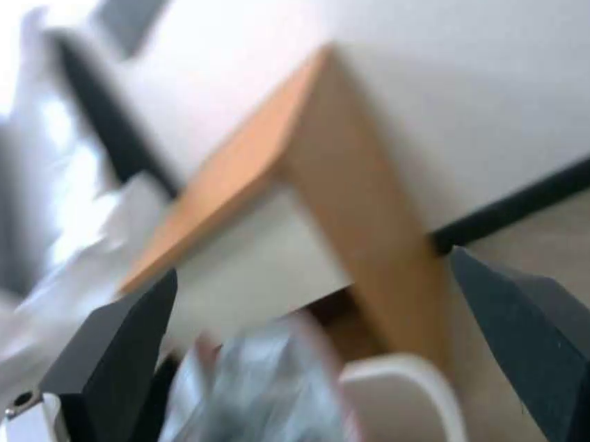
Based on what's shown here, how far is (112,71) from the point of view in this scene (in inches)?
30.31

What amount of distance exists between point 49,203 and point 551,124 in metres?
0.96

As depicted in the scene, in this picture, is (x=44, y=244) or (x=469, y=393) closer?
(x=469, y=393)

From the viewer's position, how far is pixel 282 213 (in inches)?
16.24

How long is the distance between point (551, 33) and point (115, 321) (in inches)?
26.67

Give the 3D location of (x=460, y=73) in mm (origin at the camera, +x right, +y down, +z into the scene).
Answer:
(286, -192, 596)

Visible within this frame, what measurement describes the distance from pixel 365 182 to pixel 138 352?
1.617ft

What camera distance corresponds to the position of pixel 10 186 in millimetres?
664

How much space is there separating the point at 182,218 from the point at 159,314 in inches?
18.17

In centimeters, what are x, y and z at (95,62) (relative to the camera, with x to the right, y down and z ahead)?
(-45.7, -27.2, 77.1)

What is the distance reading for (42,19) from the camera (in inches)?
27.16

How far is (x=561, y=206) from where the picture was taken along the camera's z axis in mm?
642

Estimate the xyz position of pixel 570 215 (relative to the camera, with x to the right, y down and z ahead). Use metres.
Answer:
(0.501, -0.008, 0.621)

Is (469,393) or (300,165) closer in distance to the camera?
(300,165)

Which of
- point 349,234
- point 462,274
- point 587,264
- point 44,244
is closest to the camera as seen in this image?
point 462,274

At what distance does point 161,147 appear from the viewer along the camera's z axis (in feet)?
2.75

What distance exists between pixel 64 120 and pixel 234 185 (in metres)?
0.51

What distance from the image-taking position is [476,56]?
1.897 ft

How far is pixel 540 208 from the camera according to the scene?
661mm

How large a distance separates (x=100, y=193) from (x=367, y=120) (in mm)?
566

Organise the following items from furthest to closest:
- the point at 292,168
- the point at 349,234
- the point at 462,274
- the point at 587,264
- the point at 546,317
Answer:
the point at 587,264 > the point at 349,234 > the point at 292,168 > the point at 462,274 > the point at 546,317

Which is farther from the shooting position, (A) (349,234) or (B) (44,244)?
(B) (44,244)
